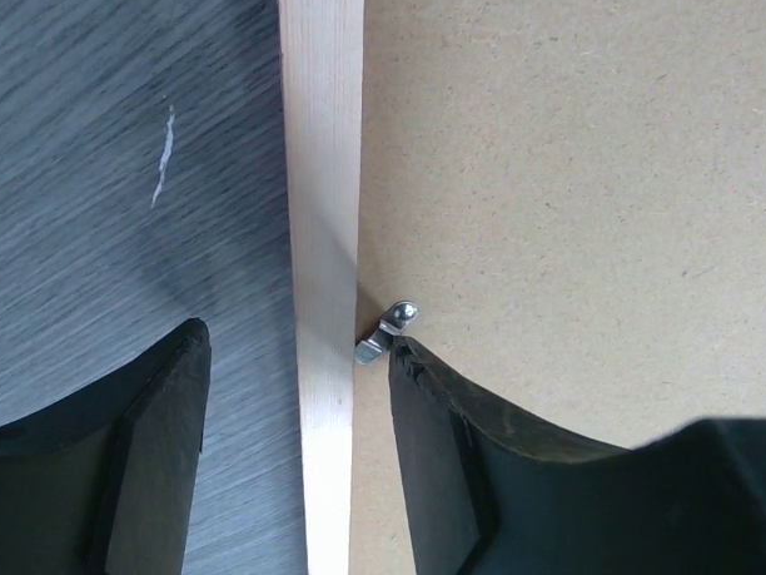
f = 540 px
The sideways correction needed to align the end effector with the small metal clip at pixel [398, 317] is 0.029 m right.
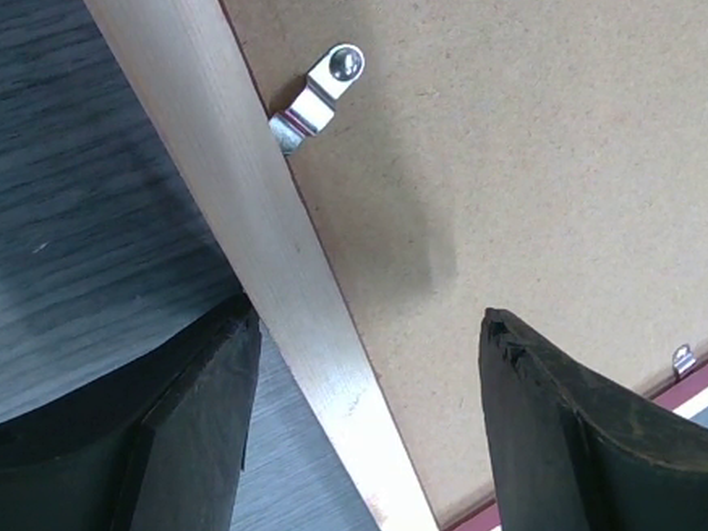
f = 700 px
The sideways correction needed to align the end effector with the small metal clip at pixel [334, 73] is 0.004 m left.
